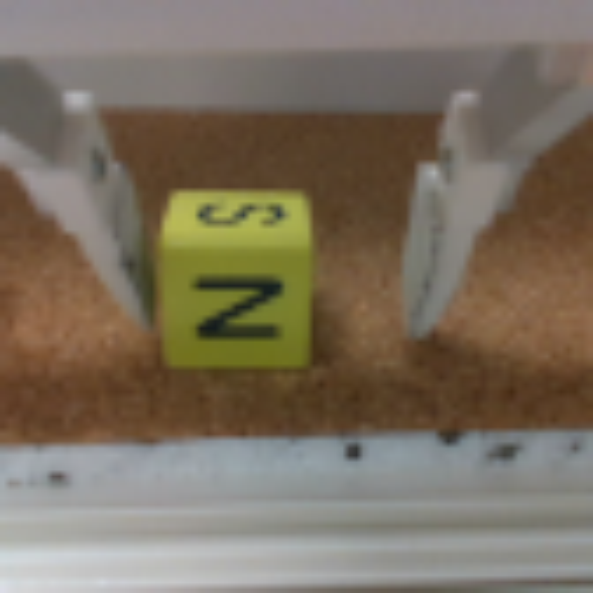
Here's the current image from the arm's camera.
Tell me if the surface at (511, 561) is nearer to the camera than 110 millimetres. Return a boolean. false
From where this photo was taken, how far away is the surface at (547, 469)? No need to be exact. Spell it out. one hundred seventy millimetres
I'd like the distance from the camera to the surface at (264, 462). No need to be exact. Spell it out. one hundred sixty-seven millimetres
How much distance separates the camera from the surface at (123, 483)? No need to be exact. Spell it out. one hundred sixty-seven millimetres
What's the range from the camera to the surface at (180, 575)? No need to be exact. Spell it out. one hundred forty-nine millimetres
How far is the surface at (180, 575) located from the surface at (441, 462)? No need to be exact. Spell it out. sixty-two millimetres
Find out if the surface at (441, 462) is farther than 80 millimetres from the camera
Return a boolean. true
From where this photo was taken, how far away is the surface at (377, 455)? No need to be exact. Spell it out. one hundred sixty-eight millimetres
